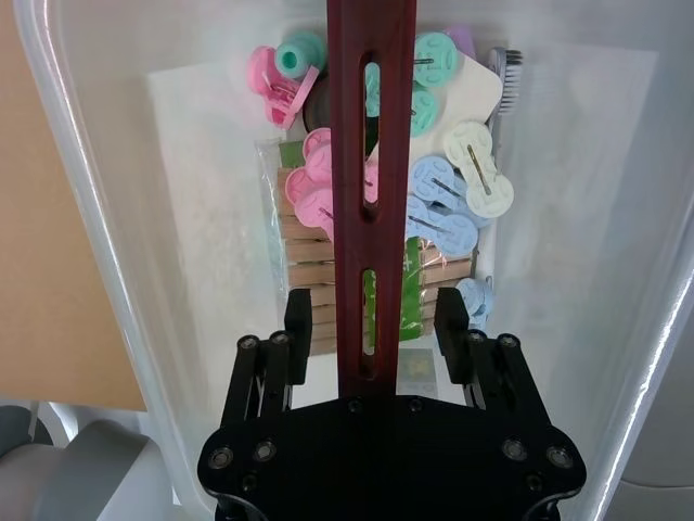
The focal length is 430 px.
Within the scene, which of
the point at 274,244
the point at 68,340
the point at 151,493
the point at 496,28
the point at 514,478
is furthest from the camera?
the point at 151,493

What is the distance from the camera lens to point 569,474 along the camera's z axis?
10.3 centimetres

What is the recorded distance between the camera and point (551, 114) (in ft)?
0.768

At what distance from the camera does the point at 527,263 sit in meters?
0.289

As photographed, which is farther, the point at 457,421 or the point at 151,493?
the point at 151,493

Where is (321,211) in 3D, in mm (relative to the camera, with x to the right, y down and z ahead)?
(-12, -27, 226)

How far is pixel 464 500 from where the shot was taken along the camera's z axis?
9.8cm

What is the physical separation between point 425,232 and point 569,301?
0.409 feet

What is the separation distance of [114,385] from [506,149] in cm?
44.5

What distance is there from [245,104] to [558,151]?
182 mm

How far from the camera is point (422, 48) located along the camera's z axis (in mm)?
199

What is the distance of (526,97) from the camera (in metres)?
0.235

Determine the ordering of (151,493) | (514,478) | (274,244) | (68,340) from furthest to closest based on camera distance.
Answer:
(151,493)
(68,340)
(274,244)
(514,478)

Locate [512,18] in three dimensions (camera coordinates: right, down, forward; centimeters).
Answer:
(8.5, -12.2, 21.3)

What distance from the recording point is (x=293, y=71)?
218 mm

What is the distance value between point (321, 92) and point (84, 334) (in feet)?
1.154

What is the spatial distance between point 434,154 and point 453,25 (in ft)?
0.211

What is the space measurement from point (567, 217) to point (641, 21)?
0.356 ft

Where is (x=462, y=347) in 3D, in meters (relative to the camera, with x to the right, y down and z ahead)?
(0.043, 0.032, 0.156)

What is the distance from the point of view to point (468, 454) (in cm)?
10.9

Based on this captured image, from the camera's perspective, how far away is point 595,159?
0.782ft

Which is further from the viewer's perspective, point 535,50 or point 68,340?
point 68,340

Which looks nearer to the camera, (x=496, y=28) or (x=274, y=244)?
(x=496, y=28)
